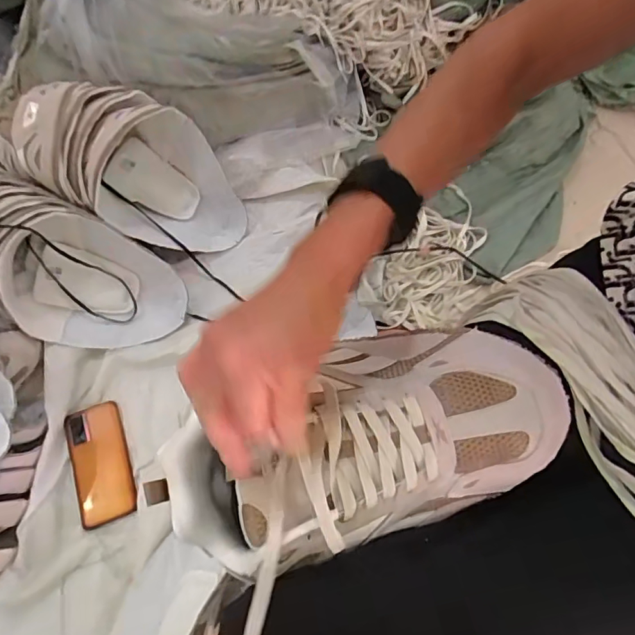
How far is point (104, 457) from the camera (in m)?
0.680
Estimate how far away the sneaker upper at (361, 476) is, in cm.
32.8
